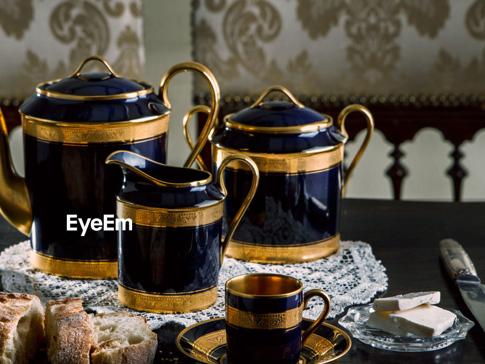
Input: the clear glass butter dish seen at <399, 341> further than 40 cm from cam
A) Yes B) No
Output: A
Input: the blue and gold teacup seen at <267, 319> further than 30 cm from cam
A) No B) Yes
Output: B
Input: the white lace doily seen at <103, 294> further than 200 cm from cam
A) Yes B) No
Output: B
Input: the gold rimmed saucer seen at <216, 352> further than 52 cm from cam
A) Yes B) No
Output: A
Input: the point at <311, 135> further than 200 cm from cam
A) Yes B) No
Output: B
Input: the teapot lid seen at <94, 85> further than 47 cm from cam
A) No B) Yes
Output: B
